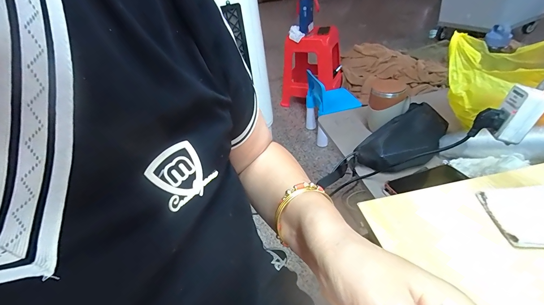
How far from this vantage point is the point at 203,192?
7.00 inches

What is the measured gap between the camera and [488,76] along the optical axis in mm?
530

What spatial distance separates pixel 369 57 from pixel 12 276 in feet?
7.053

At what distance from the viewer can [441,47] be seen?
2267 mm

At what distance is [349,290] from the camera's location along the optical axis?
15.0 centimetres

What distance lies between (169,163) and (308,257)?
0.128 meters

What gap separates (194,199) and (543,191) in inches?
16.29

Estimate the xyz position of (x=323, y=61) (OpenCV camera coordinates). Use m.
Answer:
(0.334, -0.596, 1.727)

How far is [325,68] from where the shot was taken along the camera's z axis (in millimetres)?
1736

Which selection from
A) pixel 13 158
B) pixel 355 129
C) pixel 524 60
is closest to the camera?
pixel 13 158

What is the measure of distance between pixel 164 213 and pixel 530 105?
542 millimetres

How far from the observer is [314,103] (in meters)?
1.601

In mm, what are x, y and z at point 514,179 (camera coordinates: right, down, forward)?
(329, 37, 361)

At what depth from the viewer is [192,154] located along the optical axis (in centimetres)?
17.6

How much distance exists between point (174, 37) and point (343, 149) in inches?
25.81

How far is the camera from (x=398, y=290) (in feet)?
0.469

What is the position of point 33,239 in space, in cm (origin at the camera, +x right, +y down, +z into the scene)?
(-11.5, 4.2, 12.8)

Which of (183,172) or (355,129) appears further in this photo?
(355,129)

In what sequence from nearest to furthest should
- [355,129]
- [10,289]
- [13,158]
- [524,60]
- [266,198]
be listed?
[13,158], [10,289], [266,198], [524,60], [355,129]

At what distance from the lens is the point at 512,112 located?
438mm

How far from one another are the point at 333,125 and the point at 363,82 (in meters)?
1.220

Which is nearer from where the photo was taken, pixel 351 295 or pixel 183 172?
pixel 351 295

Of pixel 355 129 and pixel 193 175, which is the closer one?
pixel 193 175
